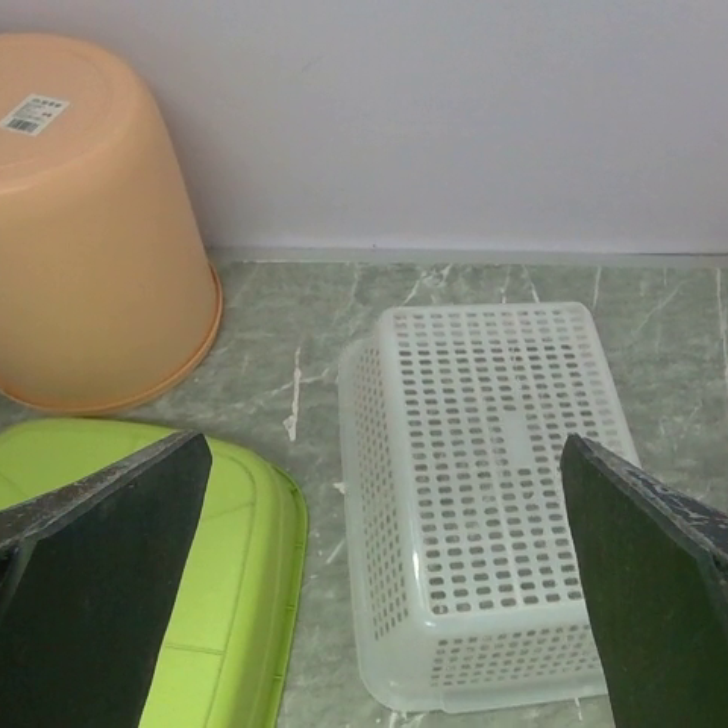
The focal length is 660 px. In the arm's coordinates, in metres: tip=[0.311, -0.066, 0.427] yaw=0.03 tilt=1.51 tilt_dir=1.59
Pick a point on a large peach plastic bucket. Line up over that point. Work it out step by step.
Large peach plastic bucket: pixel (15, 166)
Spot straight below the gripper: (351, 715)
Gap right in the picture ≈ -0.244 m
Gap up in the picture ≈ 0.284 m
Picture right, in the arm's axes = (cos(yaw), sin(yaw)) = (cos(0.03), sin(0.03)) = (1.000, 0.030)
Picture up, in the arm's axes = (-sin(yaw), cos(yaw)) = (-0.030, 1.000)
Move = gap right × picture right + gap up × picture up = -0.244 × (1.000, 0.030) + 0.284 × (-0.030, 1.000) = (-0.253, 0.277) m
Target = tip + move = (0.311, -0.066) + (-0.253, 0.277) = (0.058, 0.211) m
Length of the move = √((-0.253)² + 0.277²) = 0.375 m
Lined up before the move (within 0.02 m)? 0.375 ≥ 0.02, so no
